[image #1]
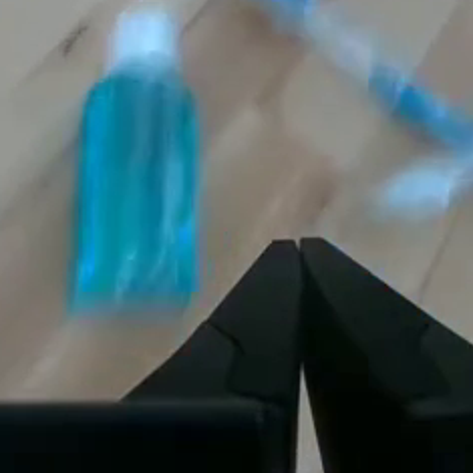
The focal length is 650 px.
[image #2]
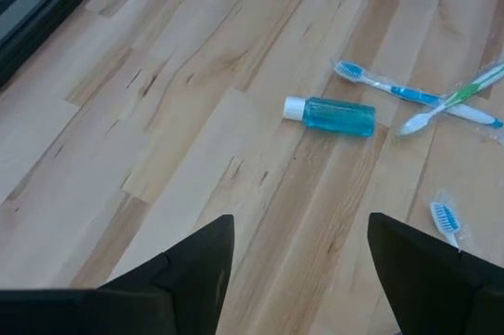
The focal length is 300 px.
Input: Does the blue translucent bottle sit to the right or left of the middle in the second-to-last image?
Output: left
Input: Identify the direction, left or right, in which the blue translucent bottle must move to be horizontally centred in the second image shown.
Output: left
